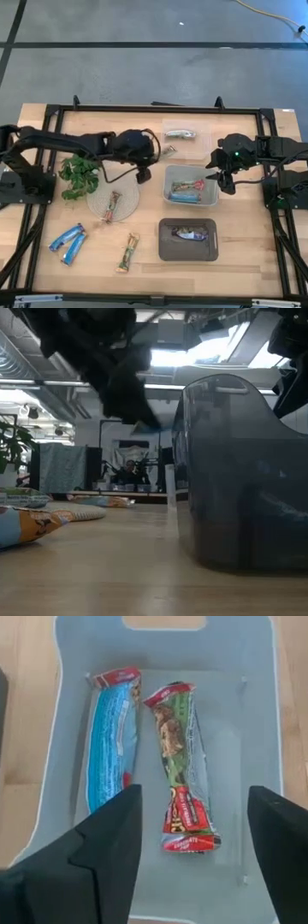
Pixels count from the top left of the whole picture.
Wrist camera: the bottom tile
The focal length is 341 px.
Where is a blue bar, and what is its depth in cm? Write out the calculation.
Pixel: (113, 741)
Edge pixels: (89, 739), (137, 742)
Size in pixels = sqrt((137 - 89)**2 + (742 - 739)**2) = 48 px
True size ~ 3.5 cm
Depth = focal length * true size / size in pixels = 341 * 3.5 / 48 = 24.9 cm
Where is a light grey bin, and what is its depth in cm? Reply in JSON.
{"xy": [169, 626], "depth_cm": 26.6}
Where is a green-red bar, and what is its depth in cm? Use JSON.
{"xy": [179, 767], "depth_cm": 22.8}
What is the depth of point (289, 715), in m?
0.271
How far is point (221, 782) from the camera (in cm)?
25.1
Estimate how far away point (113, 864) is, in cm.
7.2
